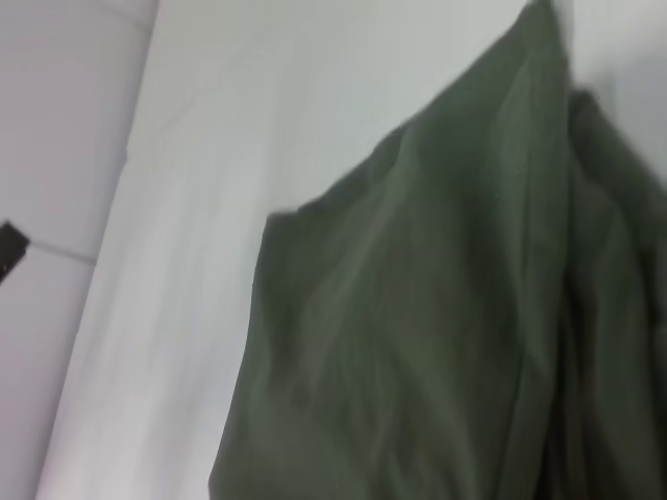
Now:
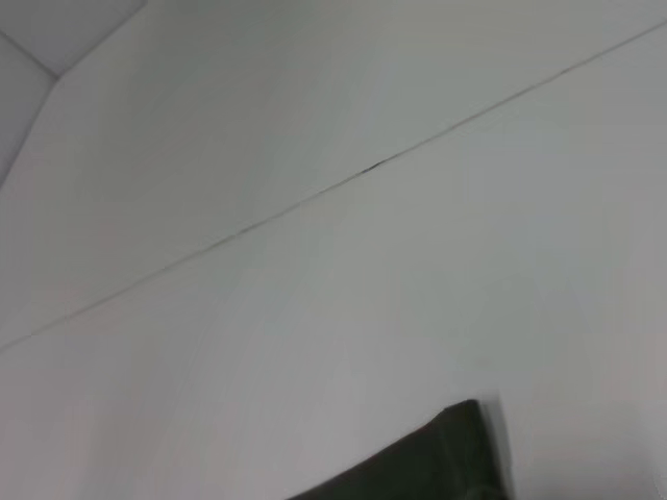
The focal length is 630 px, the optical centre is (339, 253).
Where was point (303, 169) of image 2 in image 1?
out of view
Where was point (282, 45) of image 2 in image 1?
out of view
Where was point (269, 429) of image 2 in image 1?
[388, 88]
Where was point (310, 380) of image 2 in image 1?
[416, 44]
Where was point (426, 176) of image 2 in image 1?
out of view
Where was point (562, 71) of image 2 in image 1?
out of view
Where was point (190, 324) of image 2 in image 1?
[326, 35]
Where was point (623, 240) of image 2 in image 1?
out of view
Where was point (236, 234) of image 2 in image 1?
out of view
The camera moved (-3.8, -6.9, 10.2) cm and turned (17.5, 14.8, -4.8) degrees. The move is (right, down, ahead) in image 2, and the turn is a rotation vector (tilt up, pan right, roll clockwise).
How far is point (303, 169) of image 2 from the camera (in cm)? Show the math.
Same point in image 1: out of view, so can't triangulate
Depth by eye: about 43.9 cm
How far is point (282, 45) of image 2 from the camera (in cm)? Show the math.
Same point in image 1: out of view, so can't triangulate
Depth by eye: about 57.9 cm
